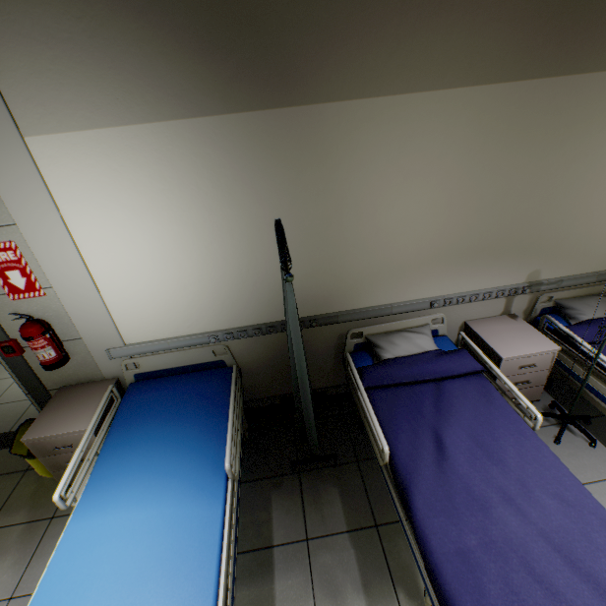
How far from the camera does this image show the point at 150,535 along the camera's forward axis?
5.95 feet

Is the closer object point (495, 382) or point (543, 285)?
point (495, 382)

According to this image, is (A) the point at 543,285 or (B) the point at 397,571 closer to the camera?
(B) the point at 397,571

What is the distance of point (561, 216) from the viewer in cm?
265

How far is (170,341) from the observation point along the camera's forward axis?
274 centimetres

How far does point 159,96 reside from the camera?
193 centimetres

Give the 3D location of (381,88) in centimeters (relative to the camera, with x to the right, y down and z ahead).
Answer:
(51, -139, 204)

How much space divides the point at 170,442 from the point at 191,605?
1009 millimetres

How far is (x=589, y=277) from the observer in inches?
116

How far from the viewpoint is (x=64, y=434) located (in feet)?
7.83

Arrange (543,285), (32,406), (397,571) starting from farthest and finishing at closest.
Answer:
(32,406)
(543,285)
(397,571)

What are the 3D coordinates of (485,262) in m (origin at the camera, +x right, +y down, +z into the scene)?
(1.62, -0.36, 2.78)

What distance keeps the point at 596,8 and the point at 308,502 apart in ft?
12.7

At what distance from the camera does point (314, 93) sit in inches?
79.3

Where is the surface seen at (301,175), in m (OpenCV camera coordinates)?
(-0.01, -0.91, 2.25)

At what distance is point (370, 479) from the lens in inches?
99.2

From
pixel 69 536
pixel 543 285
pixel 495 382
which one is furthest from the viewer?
pixel 543 285

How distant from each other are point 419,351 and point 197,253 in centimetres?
199

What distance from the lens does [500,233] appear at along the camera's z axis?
8.73 ft

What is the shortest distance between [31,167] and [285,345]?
2.22 meters

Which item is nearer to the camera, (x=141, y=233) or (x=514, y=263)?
(x=141, y=233)

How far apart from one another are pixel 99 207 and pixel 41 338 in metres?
1.15

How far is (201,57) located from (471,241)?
237cm
